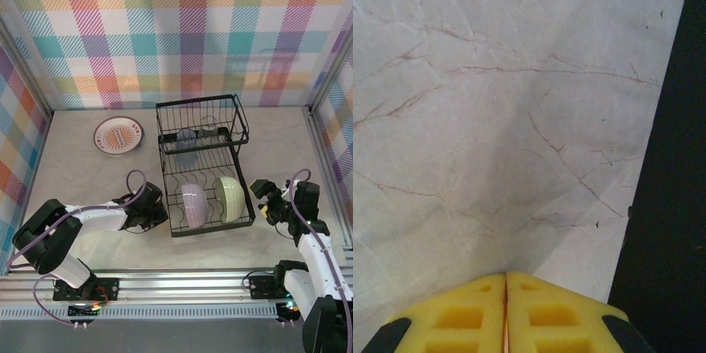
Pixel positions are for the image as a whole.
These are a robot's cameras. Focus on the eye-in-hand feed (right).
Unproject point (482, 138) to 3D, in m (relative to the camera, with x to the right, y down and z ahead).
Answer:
(-0.012, -0.010, 0.073)

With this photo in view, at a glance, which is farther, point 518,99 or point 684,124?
point 684,124

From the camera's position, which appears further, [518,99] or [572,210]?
[572,210]

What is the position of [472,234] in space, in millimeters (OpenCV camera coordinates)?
(-16, 16, 79)

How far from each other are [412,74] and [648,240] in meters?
0.10

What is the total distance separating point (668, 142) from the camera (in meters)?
0.11

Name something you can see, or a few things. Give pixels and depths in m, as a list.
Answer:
- bare table (419,147): 0.064 m

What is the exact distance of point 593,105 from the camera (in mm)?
92

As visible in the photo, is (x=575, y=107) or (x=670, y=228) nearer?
(x=575, y=107)

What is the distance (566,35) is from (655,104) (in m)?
0.05

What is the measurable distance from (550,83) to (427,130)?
3.6 centimetres

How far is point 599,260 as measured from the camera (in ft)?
0.38

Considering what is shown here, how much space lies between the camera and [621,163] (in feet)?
0.35

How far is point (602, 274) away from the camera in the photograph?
0.389 feet

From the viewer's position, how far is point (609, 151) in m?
0.10

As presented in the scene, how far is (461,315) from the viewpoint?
0.07 metres

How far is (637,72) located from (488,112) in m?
0.06

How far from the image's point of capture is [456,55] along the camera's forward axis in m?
0.06
